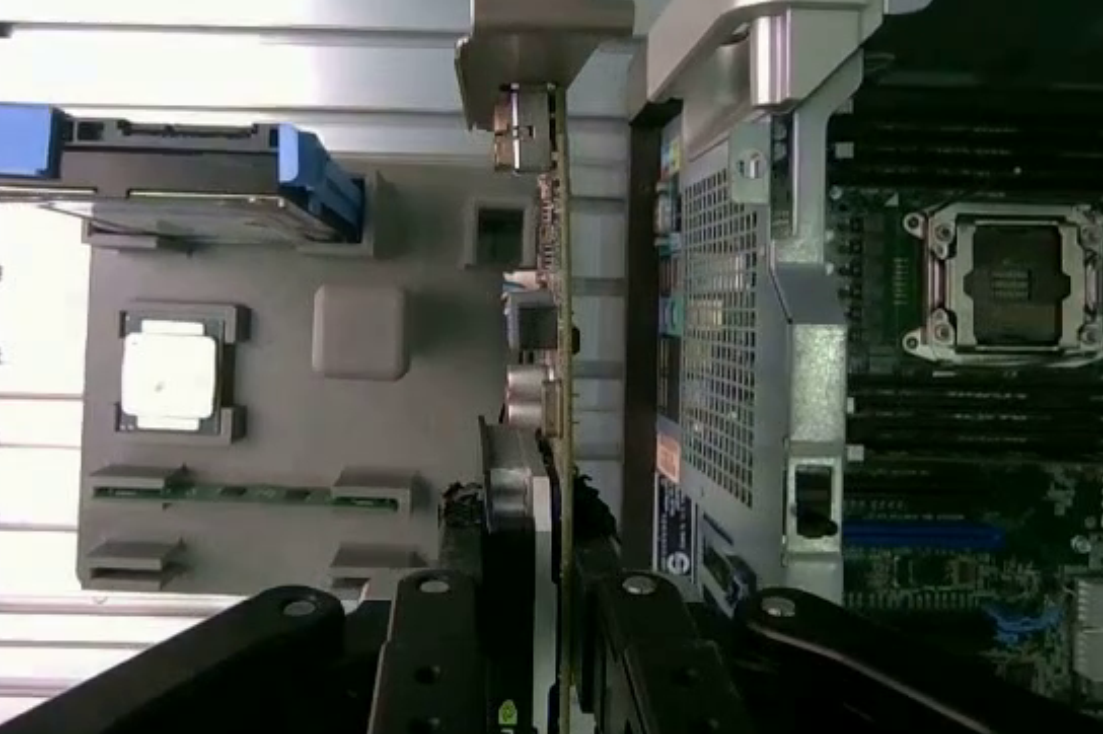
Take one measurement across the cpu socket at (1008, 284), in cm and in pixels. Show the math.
True span ≈ 8.5 cm
Edges: (923, 284), (1101, 284)
Apparent span = 1101 - 923 = 178 px
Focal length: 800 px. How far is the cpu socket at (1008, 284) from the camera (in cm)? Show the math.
Distance = focal length · true span / apparent span = 800 · 8.5 / 178 = 38.2 cm
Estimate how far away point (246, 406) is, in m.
0.373
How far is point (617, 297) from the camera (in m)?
0.381
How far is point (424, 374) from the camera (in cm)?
37.5
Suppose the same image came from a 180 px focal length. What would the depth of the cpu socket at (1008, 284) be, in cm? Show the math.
Distance = focal length · true span / apparent span = 180 · 8.5 / 178 = 8.6 cm
